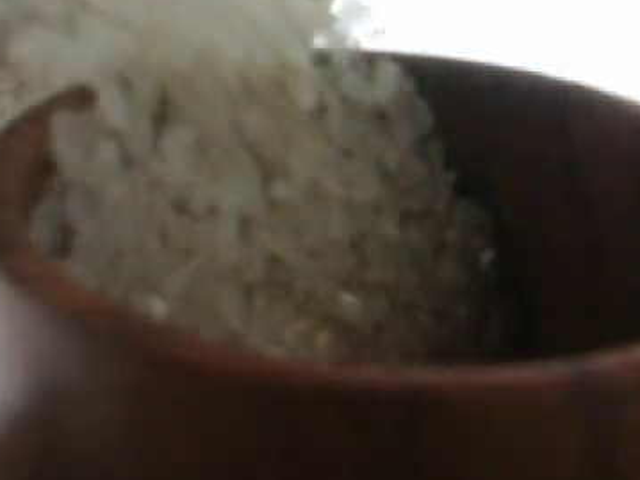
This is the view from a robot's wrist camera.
> Under 4 cm from the camera, pixel [517, 439]?
no
> What's the depth of pixel [9, 438] in this frame in cm? No need to be exact. Digits only.
7
> what is distance of pixel [195, 443] to the camera
In cm, please. No need to be exact. Digits only.
6
> Please report the distance between the lens and pixel [116, 479]. In cm, please. No need to be exact. Digits only.
6
> How long would a straight line from pixel [8, 295] to pixel [195, 443] be in cm? No need to be exact. Digits only.
2
> Is the wooden cup seen at [378, 468] nearer than 10 cm to the camera or not?
yes
